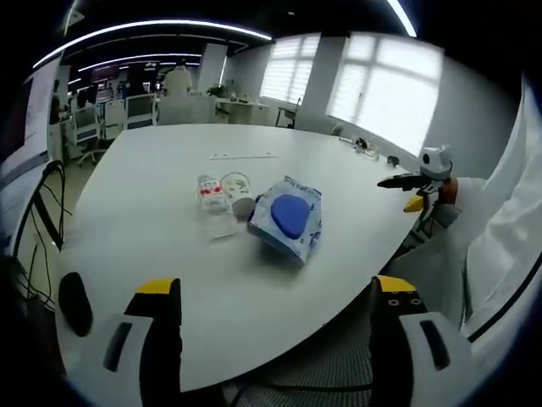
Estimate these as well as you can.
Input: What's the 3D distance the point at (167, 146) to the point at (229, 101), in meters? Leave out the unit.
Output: 2.99
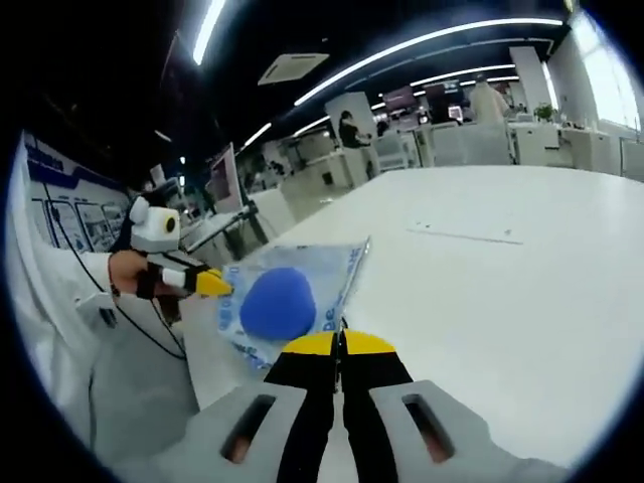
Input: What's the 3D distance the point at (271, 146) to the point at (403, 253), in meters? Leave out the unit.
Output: 5.33
